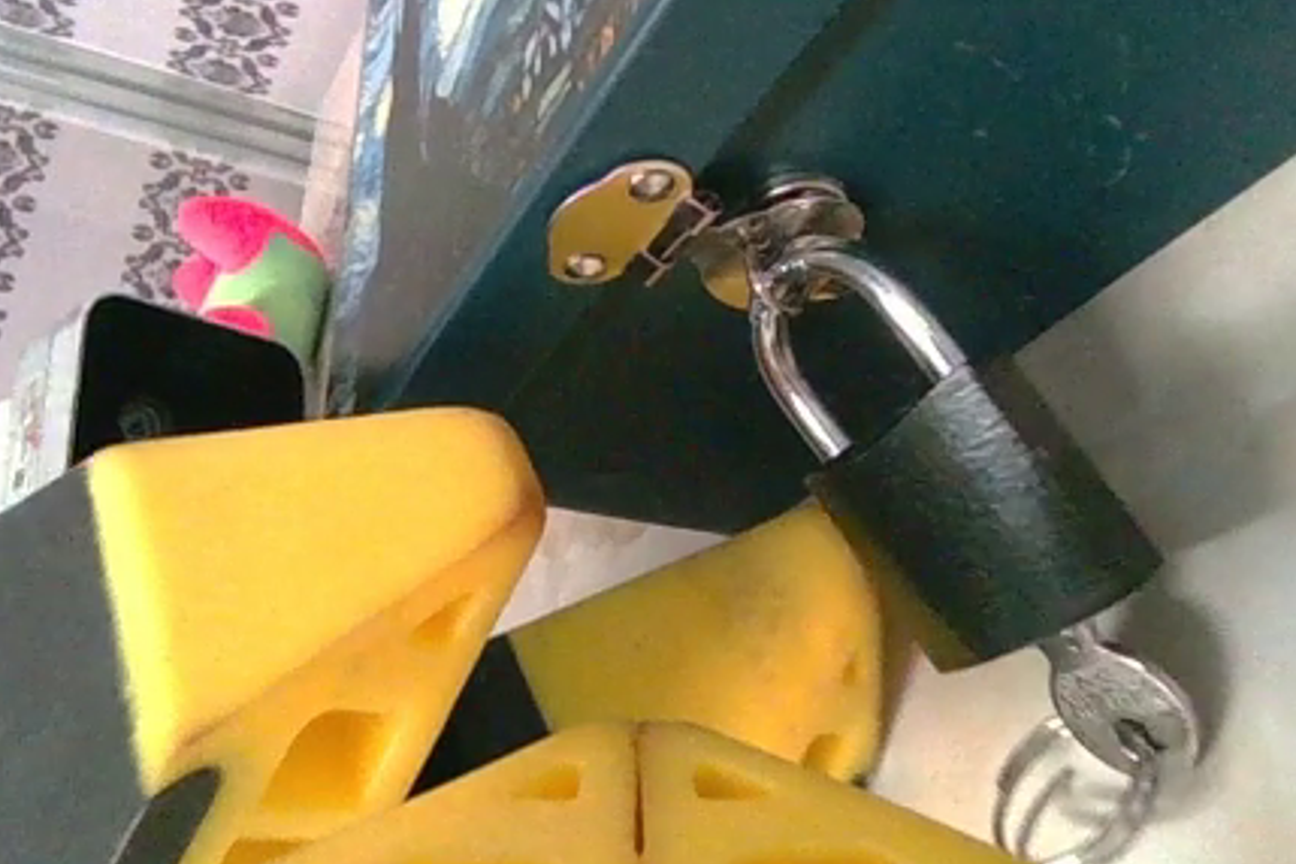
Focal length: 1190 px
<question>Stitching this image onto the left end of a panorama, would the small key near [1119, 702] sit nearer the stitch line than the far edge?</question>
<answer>yes</answer>
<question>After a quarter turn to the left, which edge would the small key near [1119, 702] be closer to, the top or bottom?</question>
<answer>top</answer>
